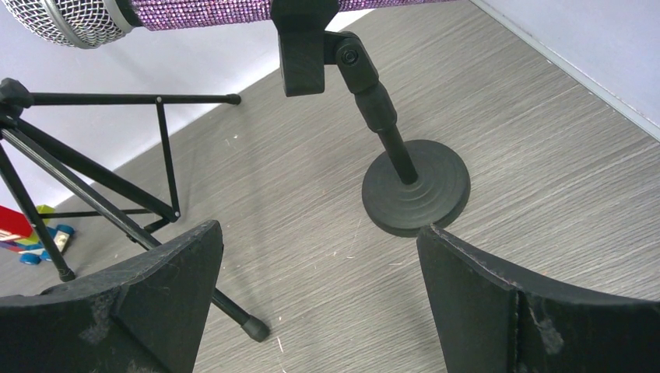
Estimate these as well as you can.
Picture-wise, is the black mic mount at (x=416, y=184) up or down from the purple-glitter microphone at (x=83, y=23)?
A: up
B: down
B
Judging by the photo, are the gripper fingertips left of the black music stand at (x=44, y=151) or right of it?
A: right
B: left
A
Suppose the black music stand at (x=44, y=151) doesn't move. Would the purple-glitter microphone at (x=83, y=23) have to travel farther from the camera or closer to the camera to reach it?
A: farther
B: closer
A
